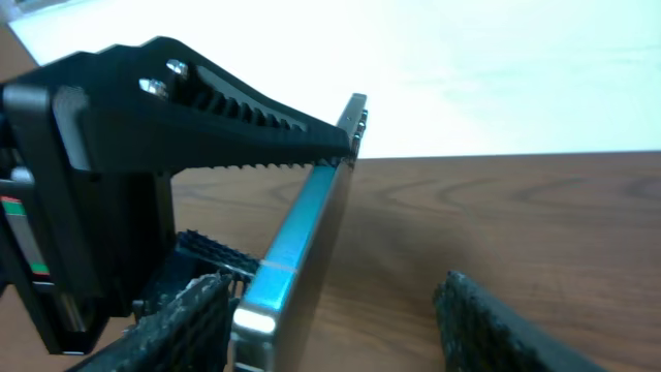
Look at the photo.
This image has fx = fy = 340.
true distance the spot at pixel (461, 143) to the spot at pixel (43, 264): 55.9 cm.
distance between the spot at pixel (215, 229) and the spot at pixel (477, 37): 50.5 cm.
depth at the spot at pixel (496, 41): 44.6 cm.
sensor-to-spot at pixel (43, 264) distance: 8.5 cm.
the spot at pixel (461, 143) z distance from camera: 55.3 cm.
